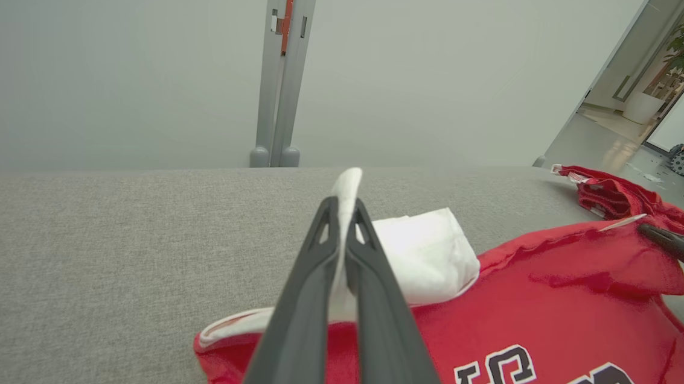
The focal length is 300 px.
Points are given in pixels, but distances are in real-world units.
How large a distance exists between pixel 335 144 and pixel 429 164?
0.32 meters

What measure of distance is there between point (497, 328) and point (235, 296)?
0.624ft

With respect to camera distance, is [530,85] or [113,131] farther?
[530,85]

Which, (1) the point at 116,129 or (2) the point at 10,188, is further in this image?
(1) the point at 116,129

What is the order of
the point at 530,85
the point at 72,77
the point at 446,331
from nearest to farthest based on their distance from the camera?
1. the point at 446,331
2. the point at 72,77
3. the point at 530,85

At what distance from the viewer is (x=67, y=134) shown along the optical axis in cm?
47.0

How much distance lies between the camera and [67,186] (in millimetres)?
242

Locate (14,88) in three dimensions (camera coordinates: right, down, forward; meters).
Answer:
(-0.498, -0.159, 0.405)

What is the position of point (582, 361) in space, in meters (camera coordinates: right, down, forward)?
(0.176, 0.125, 0.210)

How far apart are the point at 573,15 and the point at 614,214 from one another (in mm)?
622

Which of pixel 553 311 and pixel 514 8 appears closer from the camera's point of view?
pixel 553 311

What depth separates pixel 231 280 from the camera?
0.652ft

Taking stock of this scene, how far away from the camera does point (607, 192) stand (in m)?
0.43

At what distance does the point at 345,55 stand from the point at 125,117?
1.377 ft

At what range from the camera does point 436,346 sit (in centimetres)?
19.3

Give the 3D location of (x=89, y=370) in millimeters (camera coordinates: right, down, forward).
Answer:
(-127, 90, 137)

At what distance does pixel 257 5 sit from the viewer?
18.66 inches

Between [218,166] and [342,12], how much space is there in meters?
0.39

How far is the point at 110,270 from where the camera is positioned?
0.18 meters

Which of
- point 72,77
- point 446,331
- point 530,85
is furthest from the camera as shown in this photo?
point 530,85

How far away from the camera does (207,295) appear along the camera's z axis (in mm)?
186

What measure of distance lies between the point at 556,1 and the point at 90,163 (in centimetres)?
107.9

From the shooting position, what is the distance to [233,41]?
49.2 centimetres
